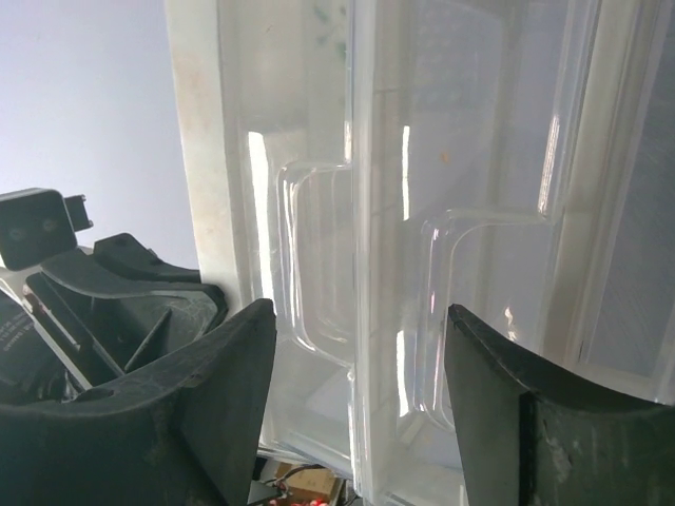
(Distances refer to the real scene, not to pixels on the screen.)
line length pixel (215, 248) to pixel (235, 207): 2.2 centimeters
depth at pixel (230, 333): 11.2 centimeters
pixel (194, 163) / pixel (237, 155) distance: 2.0 centimeters
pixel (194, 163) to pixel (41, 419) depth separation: 14.9 centimeters
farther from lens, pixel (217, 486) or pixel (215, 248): pixel (215, 248)
